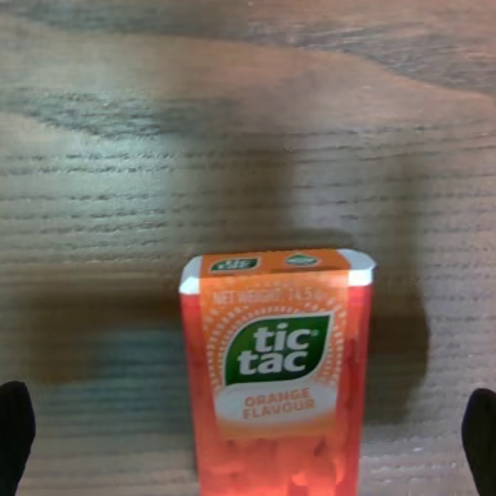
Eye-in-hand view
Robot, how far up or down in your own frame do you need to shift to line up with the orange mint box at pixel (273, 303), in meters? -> 0.028 m up
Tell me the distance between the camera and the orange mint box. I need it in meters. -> 0.085 m
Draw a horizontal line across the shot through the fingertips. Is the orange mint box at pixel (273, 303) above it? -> yes
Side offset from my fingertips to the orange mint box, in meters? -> 0.006 m right
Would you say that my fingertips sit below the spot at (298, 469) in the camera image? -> no
